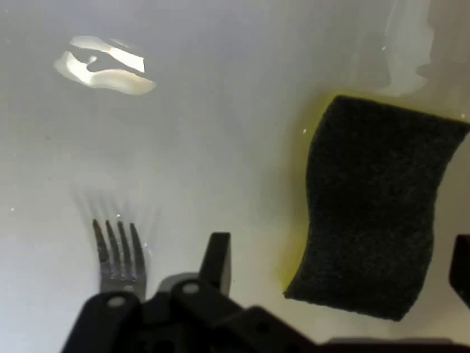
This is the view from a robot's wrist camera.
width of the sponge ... 2.7 inches.
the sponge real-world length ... 4.5 inches.
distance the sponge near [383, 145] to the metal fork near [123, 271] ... 6.4 inches.
